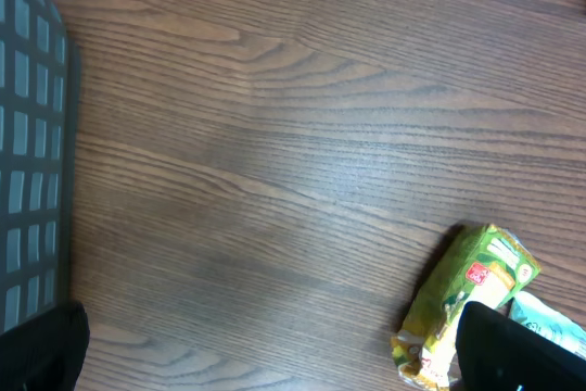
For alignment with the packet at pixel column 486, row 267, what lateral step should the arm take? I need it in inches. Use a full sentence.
To line the gripper up with the packet at pixel column 486, row 267, it needs to move 6.5 in to the right.
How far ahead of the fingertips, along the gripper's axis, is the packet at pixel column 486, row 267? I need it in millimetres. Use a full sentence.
The approach-axis offset between the TCP and the packet at pixel column 486, row 267 is 144 mm.
